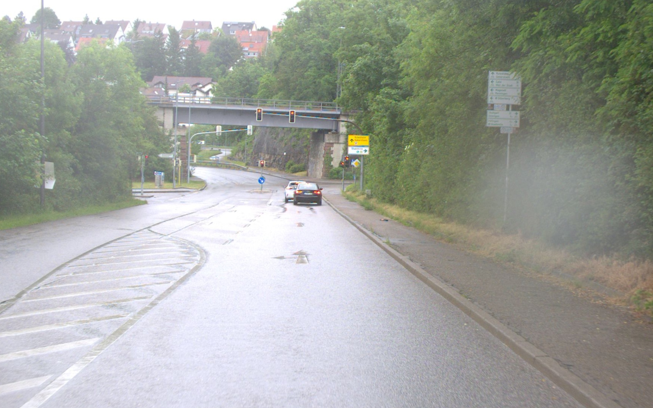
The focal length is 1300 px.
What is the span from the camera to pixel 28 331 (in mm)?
13274

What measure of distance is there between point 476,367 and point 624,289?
783 cm

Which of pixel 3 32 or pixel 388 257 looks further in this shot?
pixel 3 32

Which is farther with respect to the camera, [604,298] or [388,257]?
[388,257]

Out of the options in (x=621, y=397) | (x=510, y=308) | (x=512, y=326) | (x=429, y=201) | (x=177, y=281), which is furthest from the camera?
(x=429, y=201)

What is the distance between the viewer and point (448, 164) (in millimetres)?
50937

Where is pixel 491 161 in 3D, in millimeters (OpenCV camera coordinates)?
(4430, -1130, 34965)

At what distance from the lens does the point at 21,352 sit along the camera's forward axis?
11.5 meters

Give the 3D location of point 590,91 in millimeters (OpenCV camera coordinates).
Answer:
(4264, -1806, 21004)

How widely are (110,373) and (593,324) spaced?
5.84 meters

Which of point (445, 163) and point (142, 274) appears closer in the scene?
point (142, 274)

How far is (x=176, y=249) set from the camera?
28416 millimetres

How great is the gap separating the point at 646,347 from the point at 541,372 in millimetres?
1945

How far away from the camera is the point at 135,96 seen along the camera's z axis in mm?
66198

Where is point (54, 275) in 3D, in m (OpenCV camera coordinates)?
(-4.35, 1.14, 20.73)

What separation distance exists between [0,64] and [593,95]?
86.6ft

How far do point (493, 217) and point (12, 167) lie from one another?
17.5m

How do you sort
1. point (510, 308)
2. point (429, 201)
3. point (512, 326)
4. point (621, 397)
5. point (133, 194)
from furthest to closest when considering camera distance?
point (133, 194)
point (429, 201)
point (510, 308)
point (512, 326)
point (621, 397)

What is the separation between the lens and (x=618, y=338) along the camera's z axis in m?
12.7

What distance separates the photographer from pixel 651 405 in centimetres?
865

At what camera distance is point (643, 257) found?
1853 centimetres

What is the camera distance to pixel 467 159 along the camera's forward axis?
44.1 m

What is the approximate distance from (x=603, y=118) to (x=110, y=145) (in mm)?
48773
